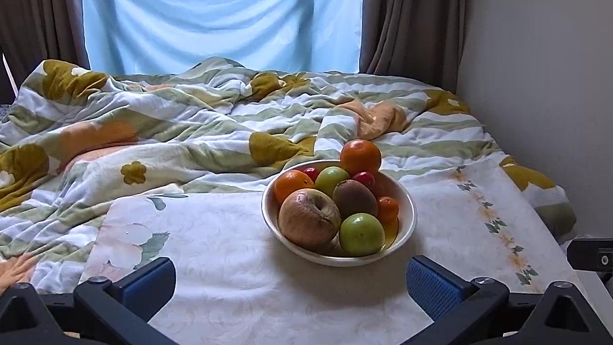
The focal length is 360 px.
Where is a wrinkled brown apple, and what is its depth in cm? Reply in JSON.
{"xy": [308, 219], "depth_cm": 38.3}
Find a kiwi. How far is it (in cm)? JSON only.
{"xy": [353, 197], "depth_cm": 42.8}
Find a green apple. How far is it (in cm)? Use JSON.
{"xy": [361, 234], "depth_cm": 38.1}
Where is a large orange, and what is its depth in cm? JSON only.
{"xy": [358, 155], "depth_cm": 47.6}
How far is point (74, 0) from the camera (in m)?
1.157
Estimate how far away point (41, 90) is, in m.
0.960
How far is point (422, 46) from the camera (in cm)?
146.6
